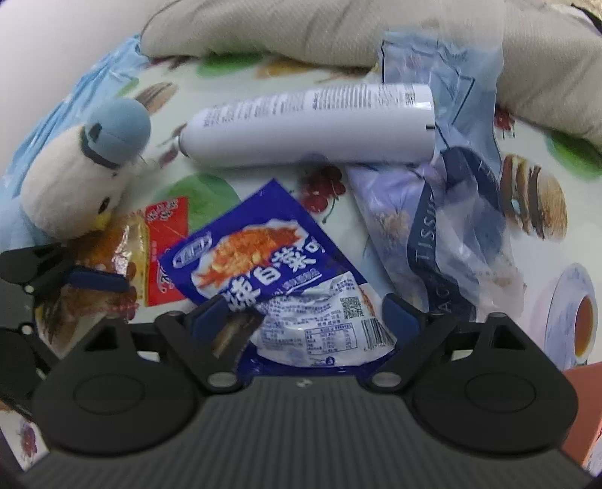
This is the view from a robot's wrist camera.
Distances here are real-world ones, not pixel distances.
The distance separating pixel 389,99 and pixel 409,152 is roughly 4.2 centimeters.
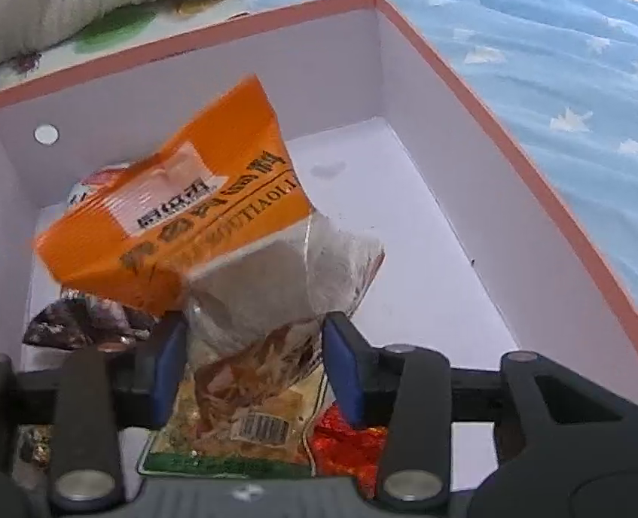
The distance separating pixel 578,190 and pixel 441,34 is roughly 23.4 centimeters.
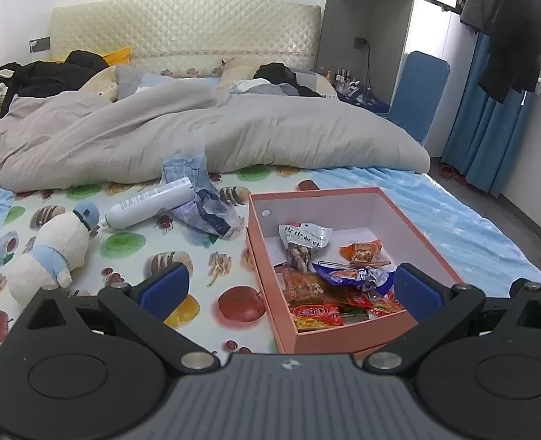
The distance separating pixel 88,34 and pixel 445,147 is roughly 281.8 centimeters.
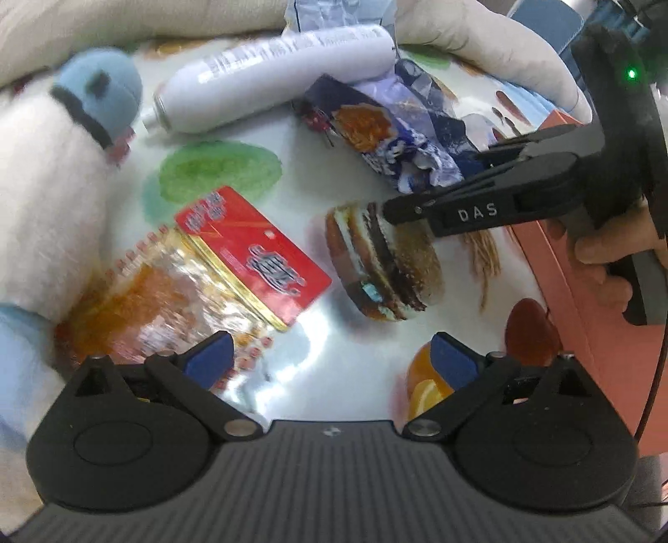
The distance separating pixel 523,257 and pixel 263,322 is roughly 25.7 centimeters.
